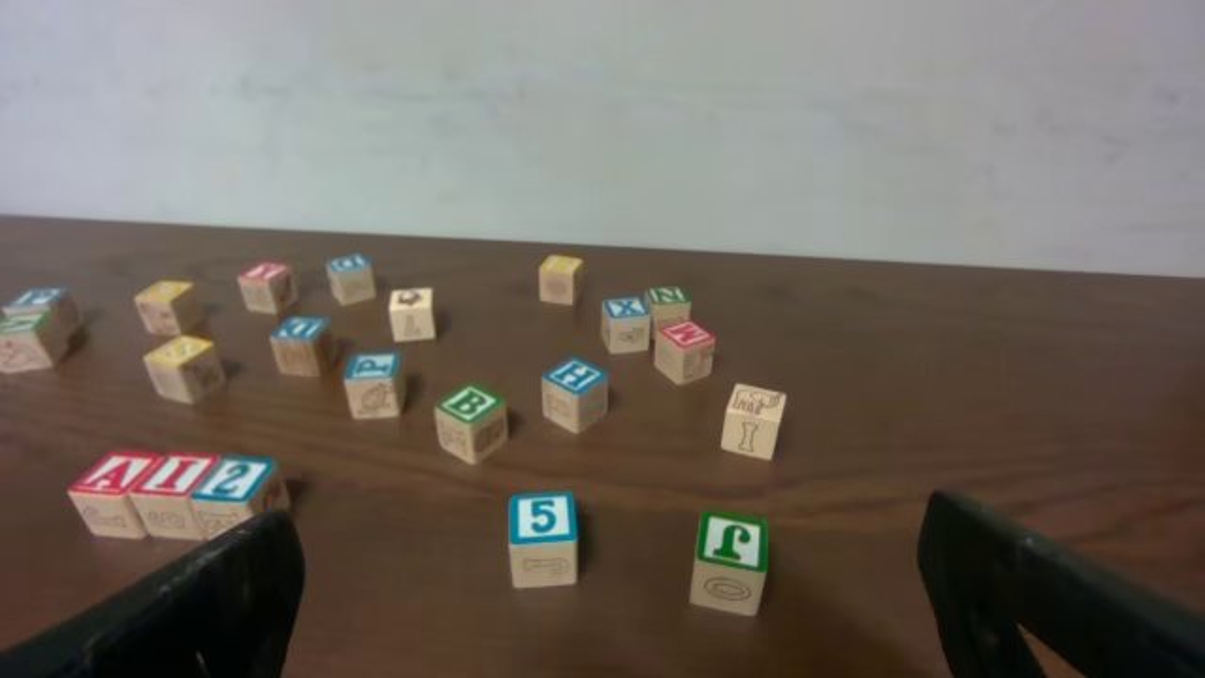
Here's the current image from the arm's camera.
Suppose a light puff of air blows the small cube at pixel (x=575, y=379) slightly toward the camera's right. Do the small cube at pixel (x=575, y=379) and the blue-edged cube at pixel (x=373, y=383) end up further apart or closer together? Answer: further apart
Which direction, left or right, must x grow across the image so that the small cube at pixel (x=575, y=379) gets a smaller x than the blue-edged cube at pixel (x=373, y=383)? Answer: left
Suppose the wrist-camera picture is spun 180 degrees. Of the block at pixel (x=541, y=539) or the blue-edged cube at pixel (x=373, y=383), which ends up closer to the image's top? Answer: the block
